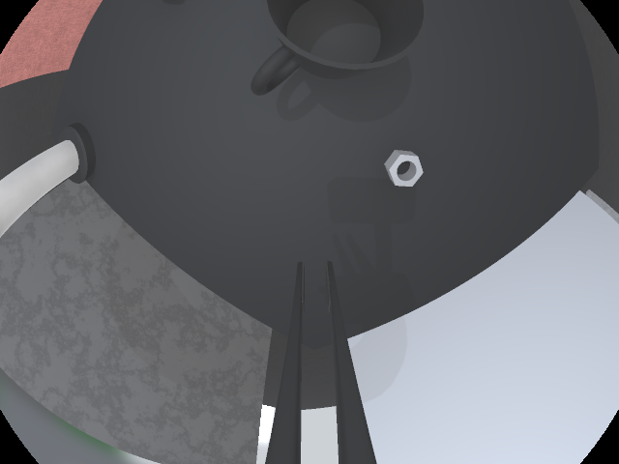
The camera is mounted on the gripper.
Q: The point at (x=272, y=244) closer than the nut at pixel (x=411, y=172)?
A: no
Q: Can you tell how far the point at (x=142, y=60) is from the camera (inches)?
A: The distance from the camera to the point at (x=142, y=60) is 5.3 inches.
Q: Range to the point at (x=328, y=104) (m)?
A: Measured from the camera, the point at (x=328, y=104) is 0.176 metres away.
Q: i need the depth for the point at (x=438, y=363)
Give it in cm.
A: Seen from the camera, the point at (x=438, y=363) lies at a depth of 33.6 centimetres.
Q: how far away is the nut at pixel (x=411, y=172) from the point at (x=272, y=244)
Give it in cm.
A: Measured point to point, the point at (x=272, y=244) and the nut at pixel (x=411, y=172) are 18.0 centimetres apart.
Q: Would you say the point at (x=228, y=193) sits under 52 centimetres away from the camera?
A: yes
